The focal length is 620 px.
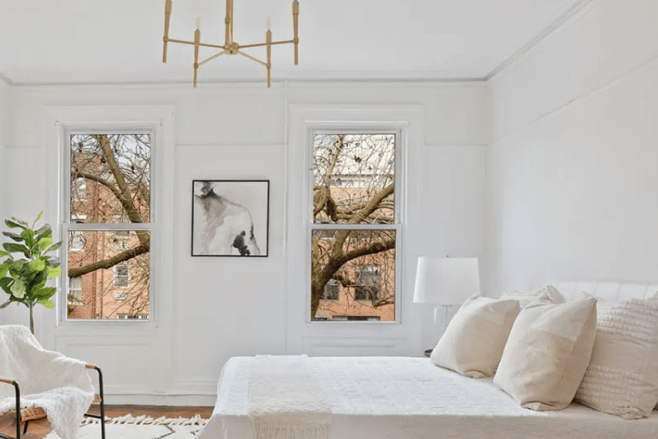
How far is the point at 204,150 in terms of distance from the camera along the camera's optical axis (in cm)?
509

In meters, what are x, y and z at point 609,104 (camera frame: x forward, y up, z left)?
(3.59, 0.59, -1.46)

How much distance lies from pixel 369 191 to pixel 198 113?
1.57 m

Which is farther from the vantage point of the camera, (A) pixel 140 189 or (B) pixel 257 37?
(A) pixel 140 189

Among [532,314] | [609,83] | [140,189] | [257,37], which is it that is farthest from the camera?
[140,189]

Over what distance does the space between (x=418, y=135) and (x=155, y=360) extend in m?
2.86

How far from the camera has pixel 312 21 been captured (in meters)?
4.04

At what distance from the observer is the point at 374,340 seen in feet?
16.7

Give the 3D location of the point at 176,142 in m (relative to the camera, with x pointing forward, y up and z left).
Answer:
(5.07, 0.63, 1.28)

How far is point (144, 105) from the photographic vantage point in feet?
16.7

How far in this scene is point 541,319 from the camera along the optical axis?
288 centimetres

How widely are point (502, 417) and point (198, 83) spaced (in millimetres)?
3693

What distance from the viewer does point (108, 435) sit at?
3.79 metres

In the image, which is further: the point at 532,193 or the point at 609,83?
the point at 532,193

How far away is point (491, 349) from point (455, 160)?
2.30m

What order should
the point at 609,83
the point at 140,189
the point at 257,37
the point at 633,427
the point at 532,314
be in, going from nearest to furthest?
1. the point at 633,427
2. the point at 532,314
3. the point at 609,83
4. the point at 257,37
5. the point at 140,189

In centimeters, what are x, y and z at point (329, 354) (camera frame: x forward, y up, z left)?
(504, -112, 1)

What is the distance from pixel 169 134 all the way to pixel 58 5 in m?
1.56

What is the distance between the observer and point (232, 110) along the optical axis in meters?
5.15

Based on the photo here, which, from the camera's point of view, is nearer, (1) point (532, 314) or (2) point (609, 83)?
(1) point (532, 314)

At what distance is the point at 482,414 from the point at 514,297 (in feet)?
4.04

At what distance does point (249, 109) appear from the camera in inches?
203

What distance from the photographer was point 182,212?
5.03m
